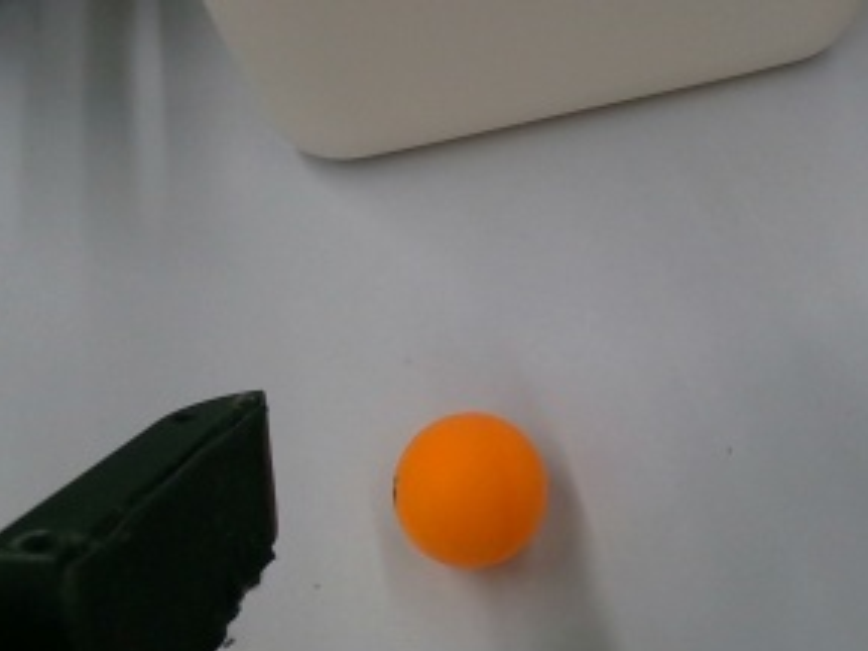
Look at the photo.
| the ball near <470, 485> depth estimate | 15.9 cm |
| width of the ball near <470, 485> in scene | 3.9 cm |
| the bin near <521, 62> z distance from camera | 22.5 cm |
